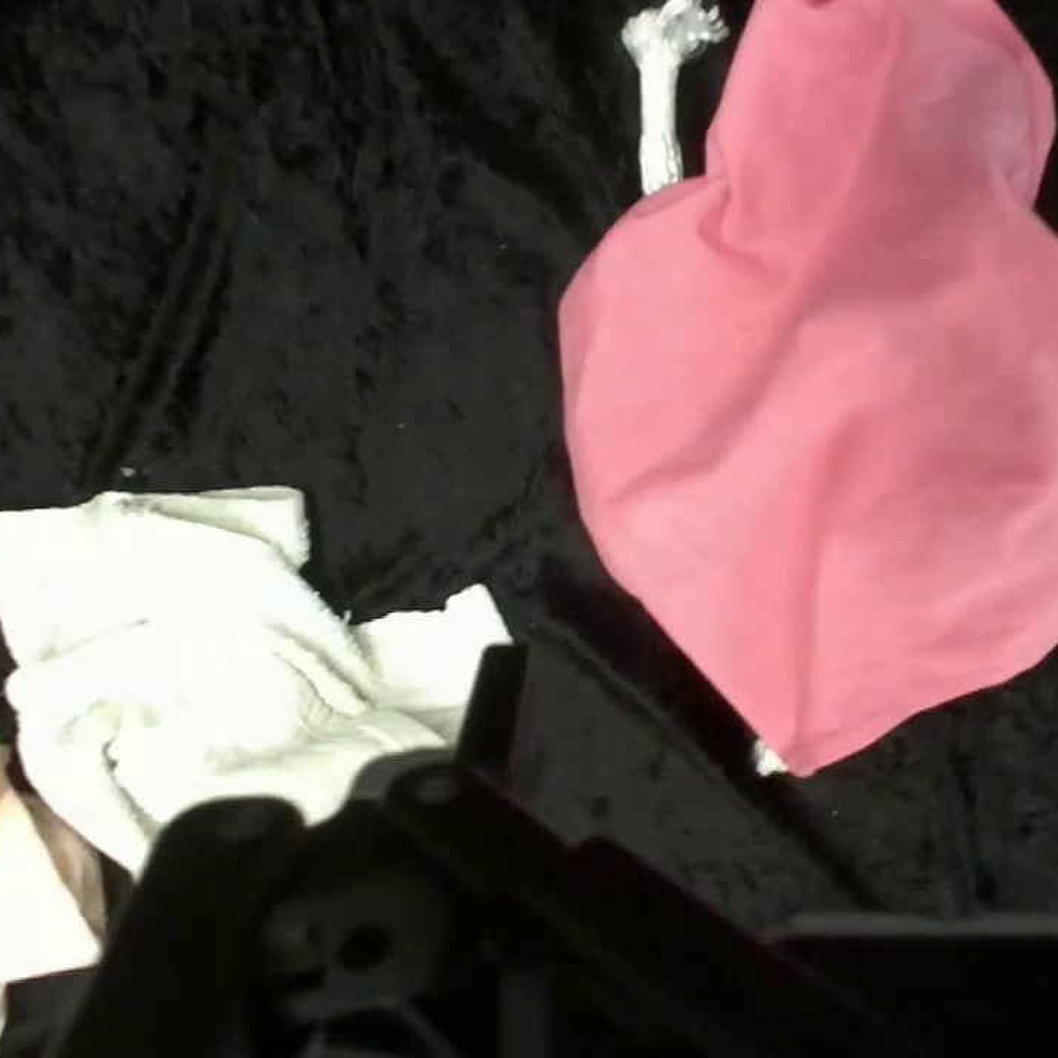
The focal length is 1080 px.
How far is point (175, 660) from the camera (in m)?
0.401
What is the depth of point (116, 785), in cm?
41.2
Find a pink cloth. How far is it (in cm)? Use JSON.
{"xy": [879, 397], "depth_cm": 29.5}
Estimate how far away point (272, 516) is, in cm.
40.4
